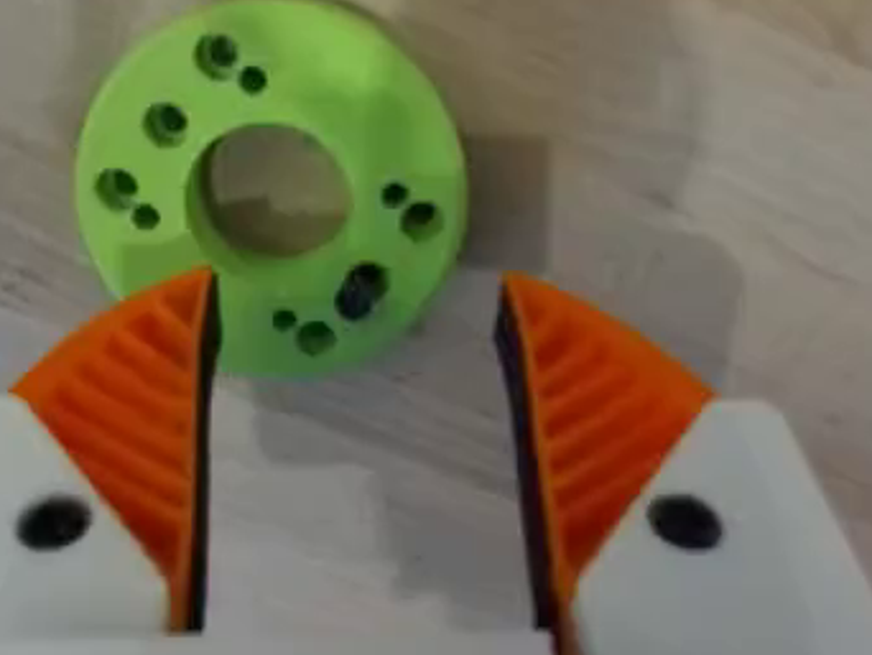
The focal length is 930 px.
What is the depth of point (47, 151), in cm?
22.8
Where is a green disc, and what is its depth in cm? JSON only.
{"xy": [291, 62], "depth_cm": 19.9}
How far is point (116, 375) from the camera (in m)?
0.14
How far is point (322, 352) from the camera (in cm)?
22.4
